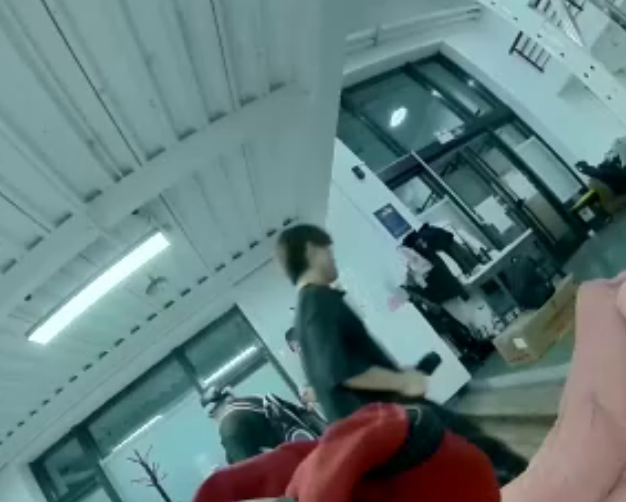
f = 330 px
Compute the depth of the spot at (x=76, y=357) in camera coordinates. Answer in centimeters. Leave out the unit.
293.2
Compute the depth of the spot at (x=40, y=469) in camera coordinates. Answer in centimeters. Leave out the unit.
292.6
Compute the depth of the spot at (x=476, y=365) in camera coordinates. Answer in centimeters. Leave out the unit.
300.9
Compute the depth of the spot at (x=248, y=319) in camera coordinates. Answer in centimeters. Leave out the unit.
348.9
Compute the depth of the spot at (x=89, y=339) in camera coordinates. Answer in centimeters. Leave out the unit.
291.2
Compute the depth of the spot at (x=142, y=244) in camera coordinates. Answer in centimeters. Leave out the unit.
202.7
